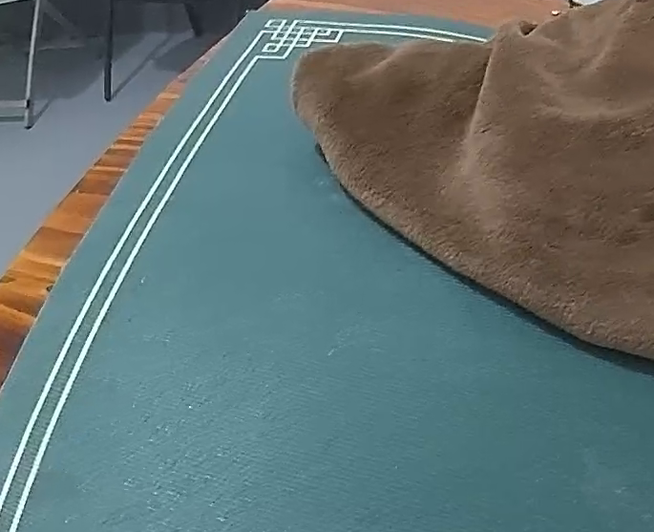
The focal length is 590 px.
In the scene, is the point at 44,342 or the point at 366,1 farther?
the point at 366,1

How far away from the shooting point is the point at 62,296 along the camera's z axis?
299 millimetres

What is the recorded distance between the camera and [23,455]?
0.768 ft

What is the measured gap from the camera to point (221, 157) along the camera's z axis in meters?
0.377

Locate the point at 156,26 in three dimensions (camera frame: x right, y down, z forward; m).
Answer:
(-0.726, -1.063, 2.325)

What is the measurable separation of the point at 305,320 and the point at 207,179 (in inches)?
5.19

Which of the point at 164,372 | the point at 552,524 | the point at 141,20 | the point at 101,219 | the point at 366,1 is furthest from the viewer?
the point at 141,20

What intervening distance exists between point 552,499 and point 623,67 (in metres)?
0.236

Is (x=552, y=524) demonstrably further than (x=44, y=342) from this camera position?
No

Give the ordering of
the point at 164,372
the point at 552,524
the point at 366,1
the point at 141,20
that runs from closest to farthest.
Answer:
1. the point at 552,524
2. the point at 164,372
3. the point at 366,1
4. the point at 141,20

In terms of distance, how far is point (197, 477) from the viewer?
0.226 m

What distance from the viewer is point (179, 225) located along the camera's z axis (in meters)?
0.332

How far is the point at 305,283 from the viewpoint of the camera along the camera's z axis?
0.973 ft

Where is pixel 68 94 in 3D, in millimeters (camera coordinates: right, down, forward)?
(-964, -695, 2023)

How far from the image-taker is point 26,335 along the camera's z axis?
0.287m

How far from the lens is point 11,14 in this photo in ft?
6.678

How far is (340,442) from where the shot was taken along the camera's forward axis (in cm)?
23.5

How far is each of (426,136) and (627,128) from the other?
0.361 feet

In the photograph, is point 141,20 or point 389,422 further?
point 141,20

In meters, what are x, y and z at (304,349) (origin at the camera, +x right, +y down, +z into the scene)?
(-0.011, 0.038, 0.268)

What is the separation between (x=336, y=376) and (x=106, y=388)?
0.108m

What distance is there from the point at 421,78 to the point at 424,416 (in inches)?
7.79

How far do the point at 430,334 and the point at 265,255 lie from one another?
97mm
